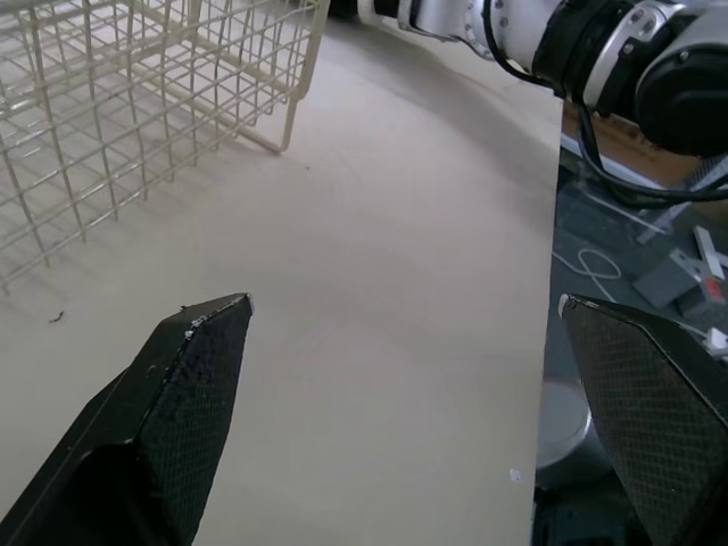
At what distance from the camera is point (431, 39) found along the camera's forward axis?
0.405 meters

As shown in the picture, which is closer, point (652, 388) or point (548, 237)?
point (652, 388)

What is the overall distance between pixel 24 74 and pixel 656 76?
0.331 metres

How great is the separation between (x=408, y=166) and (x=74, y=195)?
0.175 meters

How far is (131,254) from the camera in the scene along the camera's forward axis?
180 millimetres

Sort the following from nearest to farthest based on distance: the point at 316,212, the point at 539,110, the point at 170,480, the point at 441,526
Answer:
the point at 170,480, the point at 441,526, the point at 316,212, the point at 539,110

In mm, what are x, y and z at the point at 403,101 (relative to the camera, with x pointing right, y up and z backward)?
(27, 125, -323)

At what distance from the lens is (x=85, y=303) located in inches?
6.39

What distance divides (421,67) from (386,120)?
9.8cm

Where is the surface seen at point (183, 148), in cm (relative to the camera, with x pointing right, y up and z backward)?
(-9.2, 6.4, -22.5)

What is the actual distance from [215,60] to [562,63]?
0.713 ft

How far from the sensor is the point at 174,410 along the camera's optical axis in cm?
6.5

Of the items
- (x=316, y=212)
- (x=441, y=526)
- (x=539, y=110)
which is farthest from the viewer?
(x=539, y=110)

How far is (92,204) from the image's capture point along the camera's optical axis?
18.9 centimetres

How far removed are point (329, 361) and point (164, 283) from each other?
0.072 m

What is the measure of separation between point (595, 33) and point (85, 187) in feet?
0.975

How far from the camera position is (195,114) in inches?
9.44

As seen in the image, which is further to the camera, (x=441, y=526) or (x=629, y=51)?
(x=629, y=51)

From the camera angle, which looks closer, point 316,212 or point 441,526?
point 441,526

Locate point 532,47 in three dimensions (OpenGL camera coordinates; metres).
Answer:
(0.113, 0.154, -0.300)

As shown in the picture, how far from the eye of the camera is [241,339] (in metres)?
0.094

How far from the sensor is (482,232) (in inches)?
10.05

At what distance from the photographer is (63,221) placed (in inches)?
7.09
